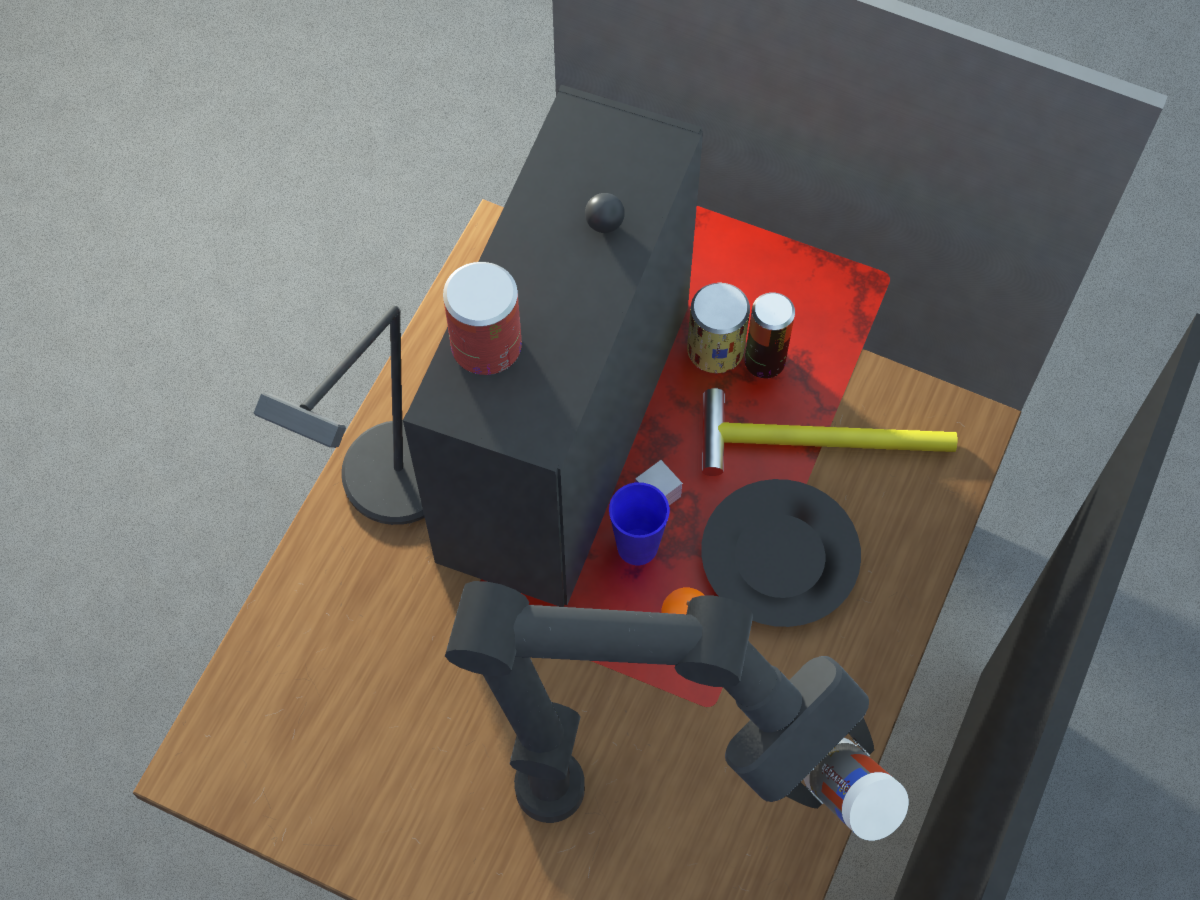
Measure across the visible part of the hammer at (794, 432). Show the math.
Actual size ≈ 31.6 cm
Edge pixels: (703, 432), (955, 432)
Apparent size = 955 − 703 = 252 px
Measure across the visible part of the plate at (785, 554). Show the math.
Actual size ≈ 19.3 cm
Edge pixels: (717, 506), (846, 597)
Apparent size = √((846 − 717)² + (597 − 506)²) = 158 px
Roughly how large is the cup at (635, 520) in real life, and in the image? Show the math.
Actual size ≈ 9.9 cm
Edge pixels: (623, 559), (647, 484)
Apparent size = √((647 − 623)² + (559 − 484)²) = 79 px
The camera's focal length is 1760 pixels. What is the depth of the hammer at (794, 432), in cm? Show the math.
Distance from the camera = focal length × actual size ÷ apparent size = 1760 × 31.6 ÷ 252 = 220.7 cm
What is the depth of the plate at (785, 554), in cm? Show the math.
Distance from the camera = focal length × actual size ÷ apparent size = 1760 × 19.3 ÷ 158 = 215.0 cm
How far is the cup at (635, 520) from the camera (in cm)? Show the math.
Distance from the camera = focal length × actual size ÷ apparent size = 1760 × 9.9 ÷ 79 = 220.6 cm
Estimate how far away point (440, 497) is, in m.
1.958
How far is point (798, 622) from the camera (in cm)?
210.3
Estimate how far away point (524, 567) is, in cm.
205.6
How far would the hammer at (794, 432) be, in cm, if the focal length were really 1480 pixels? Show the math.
Distance from the camera = focal length × actual size ÷ apparent size = 1480 × 31.6 ÷ 252 = 185.6 cm
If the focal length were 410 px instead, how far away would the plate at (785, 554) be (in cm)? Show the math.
Distance from the camera = focal length × actual size ÷ apparent size = 410 × 19.3 ÷ 158 = 50.1 cm
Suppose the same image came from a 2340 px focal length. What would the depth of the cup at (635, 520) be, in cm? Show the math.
Distance from the camera = focal length × actual size ÷ apparent size = 2340 × 9.9 ÷ 79 = 293.2 cm
